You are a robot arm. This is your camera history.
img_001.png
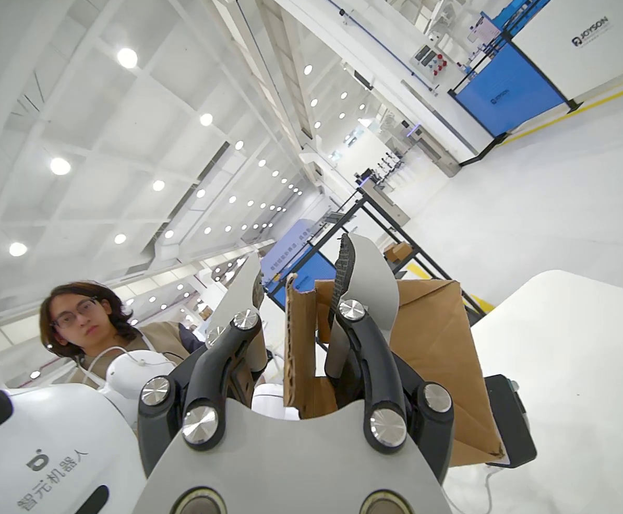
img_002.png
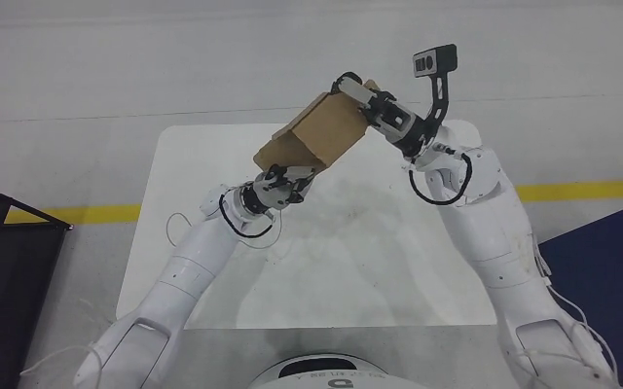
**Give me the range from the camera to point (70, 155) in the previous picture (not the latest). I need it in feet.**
Maybe 9.0ft.

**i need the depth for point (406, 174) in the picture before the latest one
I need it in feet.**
Around 17.1ft.

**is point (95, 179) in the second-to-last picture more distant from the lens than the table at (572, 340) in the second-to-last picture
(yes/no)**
Yes

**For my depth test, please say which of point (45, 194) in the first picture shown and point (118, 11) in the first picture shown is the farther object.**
point (45, 194) in the first picture shown

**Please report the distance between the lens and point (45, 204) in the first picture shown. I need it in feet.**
Its depth is about 9.3ft.

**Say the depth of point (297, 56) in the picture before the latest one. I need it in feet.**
Looks like 12.3ft.

